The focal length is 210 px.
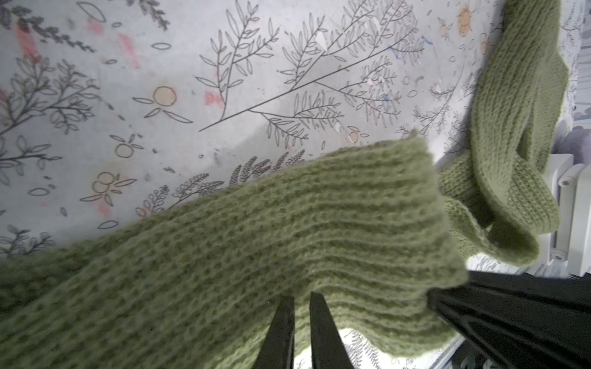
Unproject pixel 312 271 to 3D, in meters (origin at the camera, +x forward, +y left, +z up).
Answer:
(0.113, -0.007, -0.044)

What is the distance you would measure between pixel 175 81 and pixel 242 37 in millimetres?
38

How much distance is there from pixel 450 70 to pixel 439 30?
3.2 centimetres

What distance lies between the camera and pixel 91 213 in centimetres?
8.6

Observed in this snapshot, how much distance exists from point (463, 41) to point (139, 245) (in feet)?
0.87

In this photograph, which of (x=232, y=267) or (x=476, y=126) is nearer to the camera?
(x=232, y=267)

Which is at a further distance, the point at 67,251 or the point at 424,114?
the point at 424,114

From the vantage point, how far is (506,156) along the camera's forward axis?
189 mm

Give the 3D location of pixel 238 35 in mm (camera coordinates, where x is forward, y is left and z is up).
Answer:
(100, 29, 67)

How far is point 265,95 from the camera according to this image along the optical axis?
0.11m

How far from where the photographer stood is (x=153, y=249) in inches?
3.50

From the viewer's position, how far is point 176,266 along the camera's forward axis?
0.09 m

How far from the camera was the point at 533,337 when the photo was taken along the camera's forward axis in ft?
0.27

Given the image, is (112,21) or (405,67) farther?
(405,67)

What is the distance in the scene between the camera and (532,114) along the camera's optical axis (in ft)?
0.72

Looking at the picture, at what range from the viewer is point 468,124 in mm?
201

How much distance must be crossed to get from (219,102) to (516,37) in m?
0.26

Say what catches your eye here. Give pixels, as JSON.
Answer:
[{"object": "scarf", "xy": [256, 239]}]
